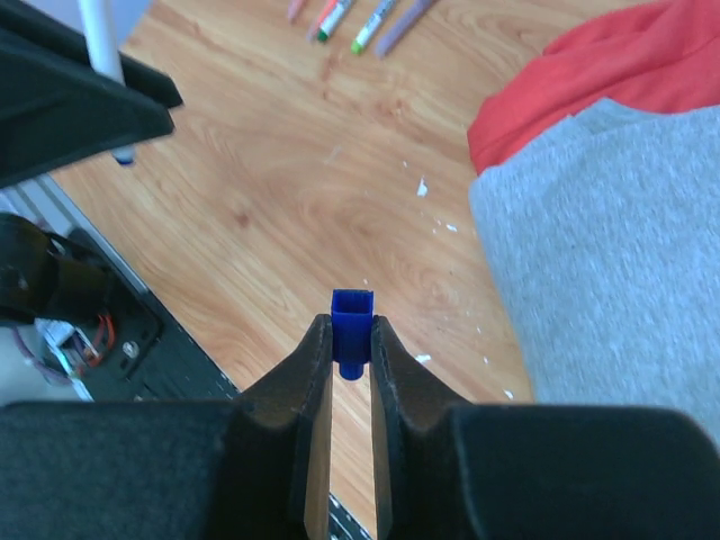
### How far back from the lens is the small blue plastic cap located at 351,318 (metres)?
0.134 meters

### Would the loose pens located at 370,30 be farther from the viewpoint than the point at 528,336? (Y/N)
Y

### Can you tell how far the point at 637,388 is from the camera (metres)?
0.235 meters

### Does the gap between the lens and the point at 676,446 exceed 0.066 meters? (Y/N)
N

### From where this photo was taken, how far away is the point at 295,144 (metres)?
0.412 meters

